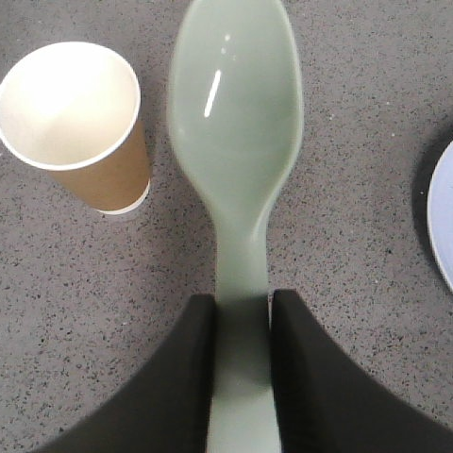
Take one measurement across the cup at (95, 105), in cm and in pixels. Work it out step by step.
Actual span ≈ 8.6 cm
Edges: (49, 175), (126, 61)
Span in the image = √((126 − 49)² + (175 − 61)²) = 138 px
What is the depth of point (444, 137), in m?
0.43
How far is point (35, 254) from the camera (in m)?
0.38
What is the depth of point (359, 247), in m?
0.39
